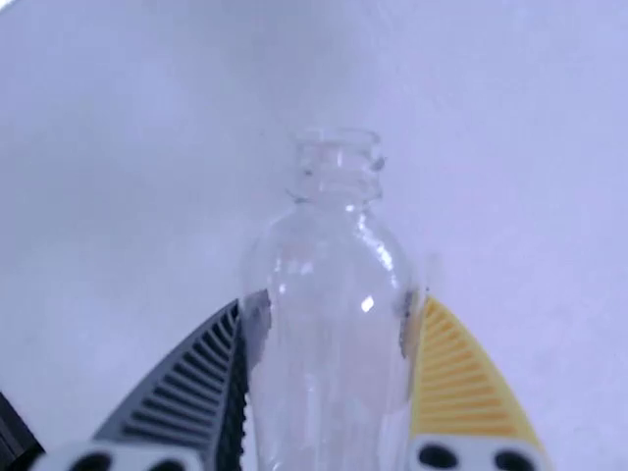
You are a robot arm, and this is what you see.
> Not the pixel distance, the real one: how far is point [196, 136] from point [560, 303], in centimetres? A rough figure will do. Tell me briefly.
As the crow flies, point [196, 136] to point [560, 303] is 21 cm.
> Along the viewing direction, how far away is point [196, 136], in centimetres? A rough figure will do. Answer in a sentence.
The distance between the camera and point [196, 136] comes out to 24 cm.
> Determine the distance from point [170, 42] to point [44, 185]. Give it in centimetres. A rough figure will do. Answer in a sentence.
The vector from point [170, 42] to point [44, 185] has a length of 11 cm.
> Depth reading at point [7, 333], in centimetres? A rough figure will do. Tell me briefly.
Point [7, 333] appears at a camera distance of 26 cm.
